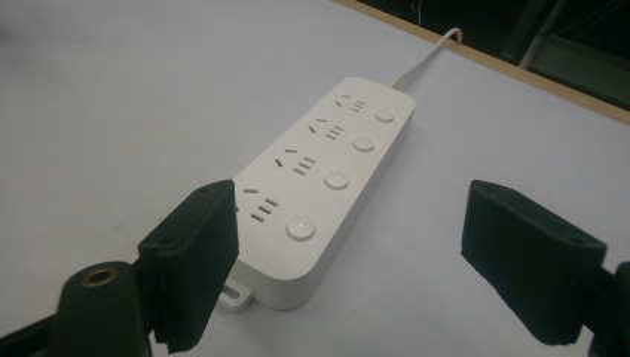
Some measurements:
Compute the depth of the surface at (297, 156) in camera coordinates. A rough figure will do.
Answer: Around 21 centimetres.
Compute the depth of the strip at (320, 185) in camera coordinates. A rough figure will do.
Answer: Around 19 centimetres.
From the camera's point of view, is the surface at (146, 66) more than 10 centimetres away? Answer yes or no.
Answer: Yes.
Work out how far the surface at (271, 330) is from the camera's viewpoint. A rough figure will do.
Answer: Around 16 centimetres.
